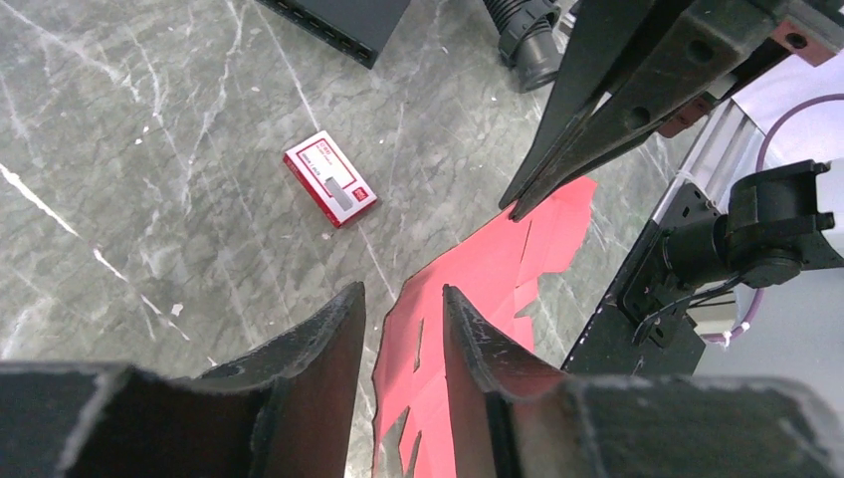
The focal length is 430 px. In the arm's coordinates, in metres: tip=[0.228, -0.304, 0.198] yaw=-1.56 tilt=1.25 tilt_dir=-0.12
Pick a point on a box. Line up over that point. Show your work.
Box: at (343, 196)
Going straight down, the gripper lands at: (318, 343)
Gap right in the image ≈ 0.006 m
Gap up in the image ≈ 0.108 m
Image right, in the arm's axes = (cos(yaw), sin(yaw)) = (cos(-1.56), sin(-1.56)) = (0.011, -1.000)
Image up, in the arm's axes = (-sin(yaw), cos(yaw)) = (1.000, 0.011)
Move = gap right × image right + gap up × image up = 0.006 × (0.011, -1.000) + 0.108 × (1.000, 0.011) = (0.108, -0.005) m
Goal = tip + move = (0.228, -0.304) + (0.108, -0.005) = (0.336, -0.309) m
Distance to move = √(0.108² + (-0.005)²) = 0.108 m
Lined up before the move (within 0.02 m)? 0.108 ≥ 0.02, so no
